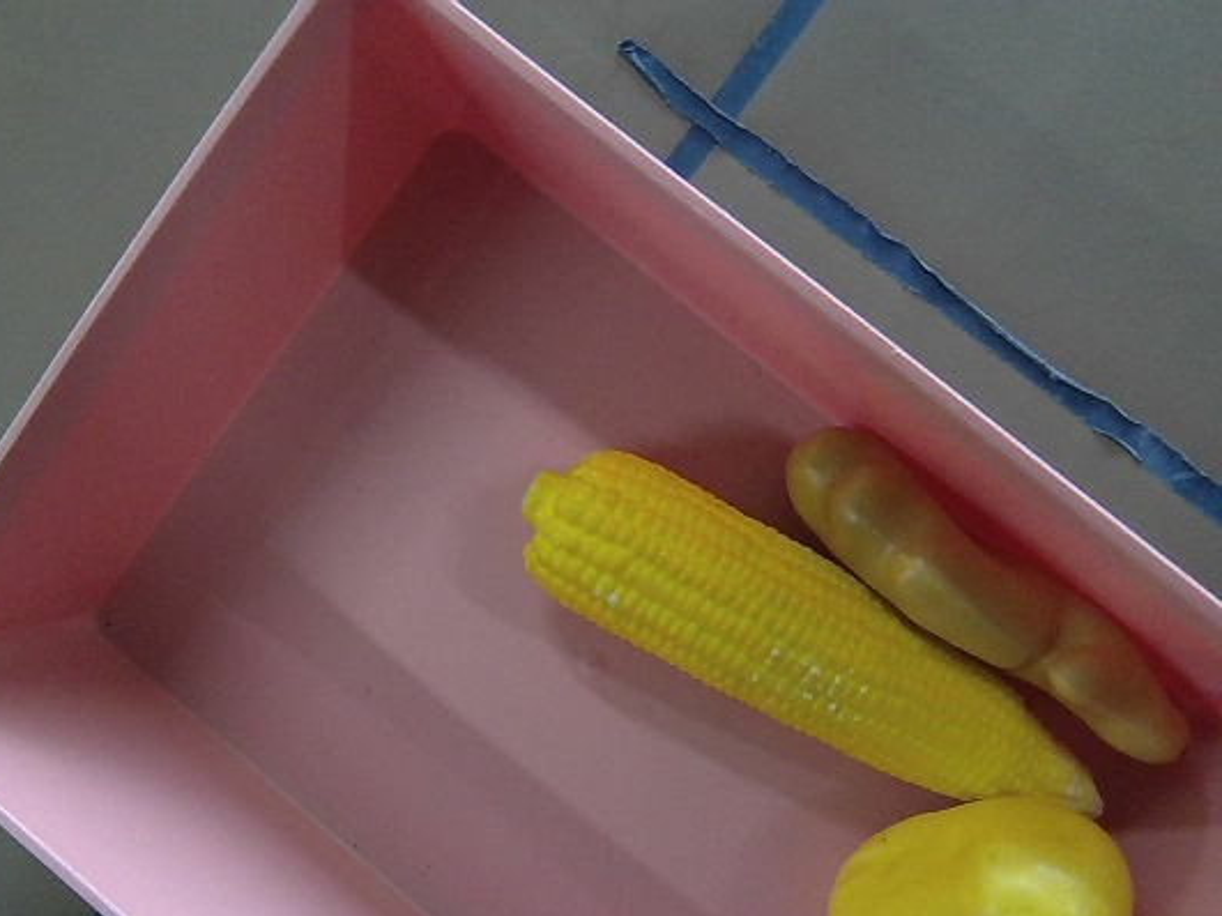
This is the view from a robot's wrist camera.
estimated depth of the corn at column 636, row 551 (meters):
0.305
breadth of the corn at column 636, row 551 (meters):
0.047
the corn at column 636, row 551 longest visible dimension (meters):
0.188
